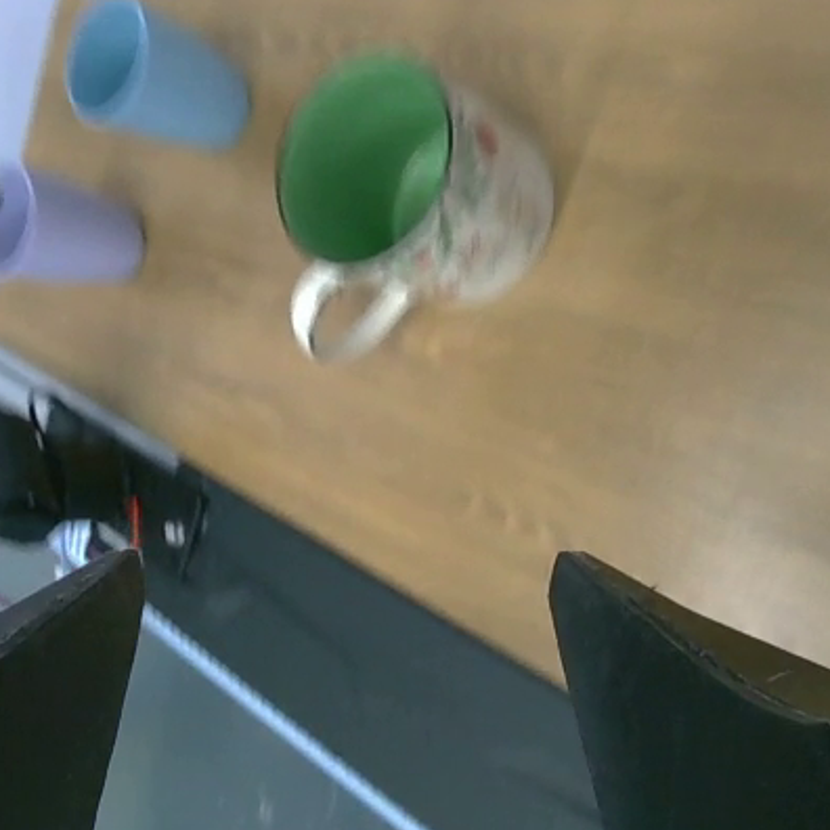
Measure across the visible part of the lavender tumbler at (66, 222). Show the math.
Physical size ≈ 6.9 cm
Opposite edges: (50, 279), (77, 185)
Size in pixels = √((77 - 50)² + (279 - 185)²) = 98 px
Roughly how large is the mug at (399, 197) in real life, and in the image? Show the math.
Physical size ≈ 12.3 cm
Opposite edges: (342, 63), (442, 298)
Size in pixels = √((442 - 342)² + (298 - 63)²) = 255 px
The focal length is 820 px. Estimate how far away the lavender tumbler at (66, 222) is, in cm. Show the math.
Distance = focal length · physical size / size in pixels = 820 · 6.9 / 98 = 57.7 cm
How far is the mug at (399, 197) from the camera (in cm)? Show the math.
Distance = focal length · physical size / size in pixels = 820 · 12.3 / 255 = 39.6 cm
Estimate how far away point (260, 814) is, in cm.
54.3
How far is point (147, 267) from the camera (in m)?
0.611
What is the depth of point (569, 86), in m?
0.415
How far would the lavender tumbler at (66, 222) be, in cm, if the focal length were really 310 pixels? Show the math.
Distance = focal length · physical size / size in pixels = 310 · 6.9 / 98 = 21.8 cm
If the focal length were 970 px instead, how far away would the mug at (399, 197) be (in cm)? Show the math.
Distance = focal length · physical size / size in pixels = 970 · 12.3 / 255 = 46.8 cm
